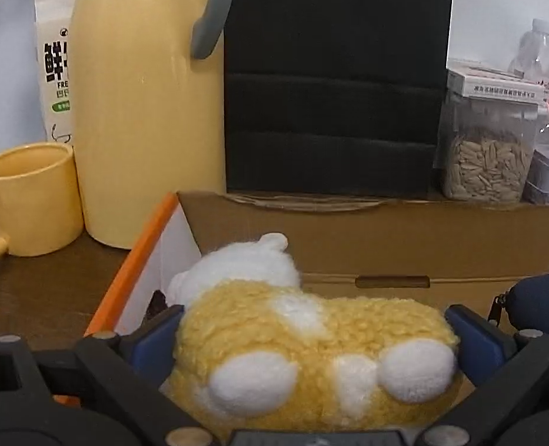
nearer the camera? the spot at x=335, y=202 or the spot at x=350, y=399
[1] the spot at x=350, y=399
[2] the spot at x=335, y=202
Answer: [1]
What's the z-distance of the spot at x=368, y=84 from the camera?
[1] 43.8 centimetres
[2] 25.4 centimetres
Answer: [1]
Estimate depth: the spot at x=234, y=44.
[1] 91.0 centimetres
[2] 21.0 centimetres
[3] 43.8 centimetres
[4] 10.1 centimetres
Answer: [3]
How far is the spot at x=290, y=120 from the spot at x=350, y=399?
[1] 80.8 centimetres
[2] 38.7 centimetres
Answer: [2]
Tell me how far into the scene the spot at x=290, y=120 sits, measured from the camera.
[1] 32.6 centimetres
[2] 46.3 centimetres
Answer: [2]
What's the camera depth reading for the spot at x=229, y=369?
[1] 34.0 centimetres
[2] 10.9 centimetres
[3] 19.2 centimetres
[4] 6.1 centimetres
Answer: [2]
